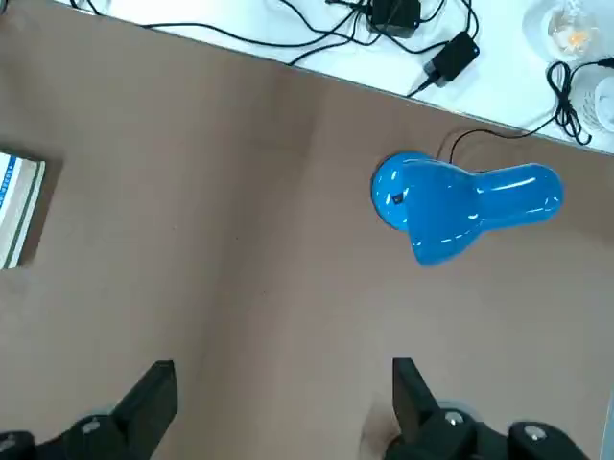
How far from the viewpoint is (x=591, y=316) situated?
69.9 cm

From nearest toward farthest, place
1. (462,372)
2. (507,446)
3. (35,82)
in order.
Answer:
(507,446) → (35,82) → (462,372)

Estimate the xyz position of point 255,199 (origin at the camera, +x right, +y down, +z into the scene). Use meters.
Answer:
(-0.087, -0.053, 0.618)

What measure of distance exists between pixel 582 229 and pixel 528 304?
180 millimetres

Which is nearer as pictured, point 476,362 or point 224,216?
point 224,216

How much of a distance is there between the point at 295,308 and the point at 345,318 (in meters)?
0.090

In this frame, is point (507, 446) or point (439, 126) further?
point (439, 126)

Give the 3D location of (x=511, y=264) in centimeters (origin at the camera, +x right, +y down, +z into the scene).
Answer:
(37.4, 6.0, 67.8)

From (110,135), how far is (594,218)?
2.875 ft

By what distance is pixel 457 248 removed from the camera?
34.2 cm

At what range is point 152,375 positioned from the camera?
0.412ft

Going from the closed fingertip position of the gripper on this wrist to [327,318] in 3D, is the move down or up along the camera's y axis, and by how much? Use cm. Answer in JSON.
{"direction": "down", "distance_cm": 9.4}

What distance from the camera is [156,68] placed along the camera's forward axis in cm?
60.0

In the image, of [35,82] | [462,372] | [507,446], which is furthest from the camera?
[462,372]

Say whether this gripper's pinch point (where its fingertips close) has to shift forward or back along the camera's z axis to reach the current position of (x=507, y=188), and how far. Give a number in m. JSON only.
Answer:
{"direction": "forward", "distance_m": 0.164}

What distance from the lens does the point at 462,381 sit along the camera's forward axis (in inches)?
26.19

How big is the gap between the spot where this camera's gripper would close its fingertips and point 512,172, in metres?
0.273

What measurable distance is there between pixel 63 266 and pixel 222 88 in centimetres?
38.1

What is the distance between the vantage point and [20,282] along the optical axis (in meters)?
0.571

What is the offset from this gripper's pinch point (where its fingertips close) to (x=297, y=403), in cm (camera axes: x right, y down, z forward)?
(-0.9, 23.7, 47.0)

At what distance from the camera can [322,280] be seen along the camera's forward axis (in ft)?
2.076

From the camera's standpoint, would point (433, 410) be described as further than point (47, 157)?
No

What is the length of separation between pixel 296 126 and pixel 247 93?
9.7cm

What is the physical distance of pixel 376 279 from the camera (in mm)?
645

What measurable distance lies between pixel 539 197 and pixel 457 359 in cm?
44.1

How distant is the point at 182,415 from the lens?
0.600 m

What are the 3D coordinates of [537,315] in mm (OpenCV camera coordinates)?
(426, 157, 685)
